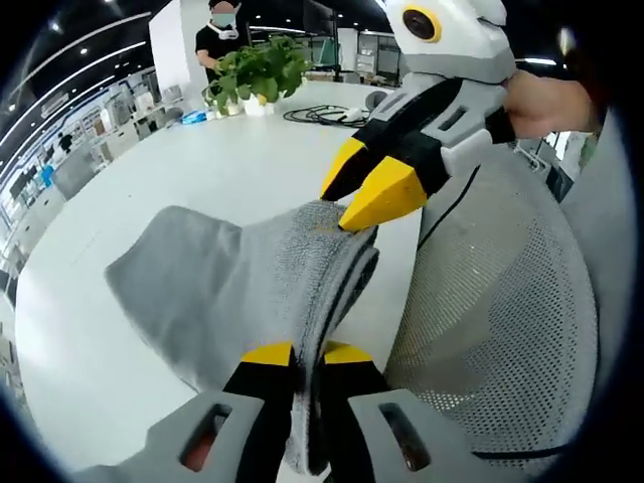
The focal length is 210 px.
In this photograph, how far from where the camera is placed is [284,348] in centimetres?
9.4

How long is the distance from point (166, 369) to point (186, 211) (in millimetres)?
220

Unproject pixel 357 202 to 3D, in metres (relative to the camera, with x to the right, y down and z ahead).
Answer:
(0.022, -0.022, 0.107)

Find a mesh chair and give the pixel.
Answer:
(493, 332)

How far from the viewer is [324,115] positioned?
631mm

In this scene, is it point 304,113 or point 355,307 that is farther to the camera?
point 304,113

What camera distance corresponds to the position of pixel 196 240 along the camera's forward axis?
24.4 cm

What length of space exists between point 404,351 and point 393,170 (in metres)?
0.170

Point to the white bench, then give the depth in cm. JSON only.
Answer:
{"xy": [151, 171], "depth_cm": 43.9}

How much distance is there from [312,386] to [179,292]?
7.71 inches

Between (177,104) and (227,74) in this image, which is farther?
(177,104)

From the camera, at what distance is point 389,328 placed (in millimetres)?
195

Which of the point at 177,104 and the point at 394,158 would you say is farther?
the point at 177,104

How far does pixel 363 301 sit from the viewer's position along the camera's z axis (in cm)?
21.6

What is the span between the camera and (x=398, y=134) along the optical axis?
0.387 feet

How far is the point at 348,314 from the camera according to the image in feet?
0.681

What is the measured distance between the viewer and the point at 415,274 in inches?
9.38

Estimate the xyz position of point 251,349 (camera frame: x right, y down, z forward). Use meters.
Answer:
(-0.056, 0.092, 0.168)

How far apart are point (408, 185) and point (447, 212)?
9.56 inches
